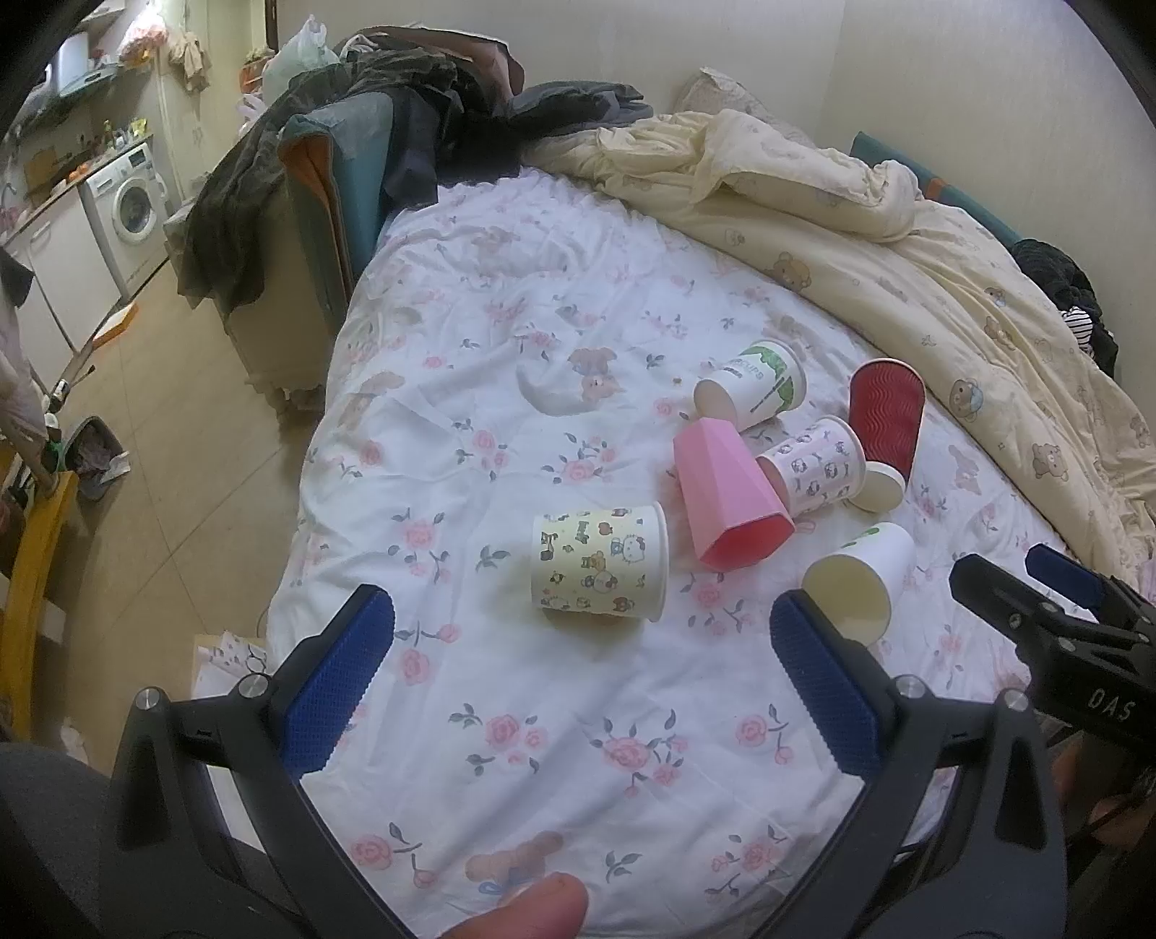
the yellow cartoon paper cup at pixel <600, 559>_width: 7.1cm
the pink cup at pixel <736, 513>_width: 5.6cm
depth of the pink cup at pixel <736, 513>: 25.3cm
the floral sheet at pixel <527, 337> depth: 40.1cm
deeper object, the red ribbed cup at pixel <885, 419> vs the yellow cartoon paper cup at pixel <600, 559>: The red ribbed cup
